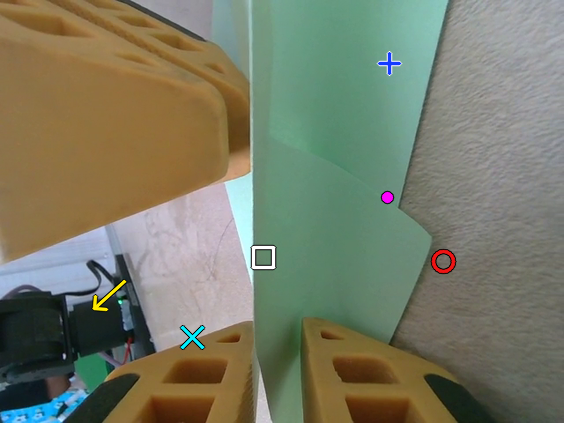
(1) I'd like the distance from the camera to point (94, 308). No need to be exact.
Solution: 40cm.
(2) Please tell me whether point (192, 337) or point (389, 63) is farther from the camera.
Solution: Point (192, 337).
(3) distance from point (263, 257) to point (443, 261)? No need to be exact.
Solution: 4cm.
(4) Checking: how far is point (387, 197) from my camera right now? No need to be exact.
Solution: 7cm.
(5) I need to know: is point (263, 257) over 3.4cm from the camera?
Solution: Yes.
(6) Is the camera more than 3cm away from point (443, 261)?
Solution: Yes.
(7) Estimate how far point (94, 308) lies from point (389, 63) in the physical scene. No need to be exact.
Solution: 44cm.
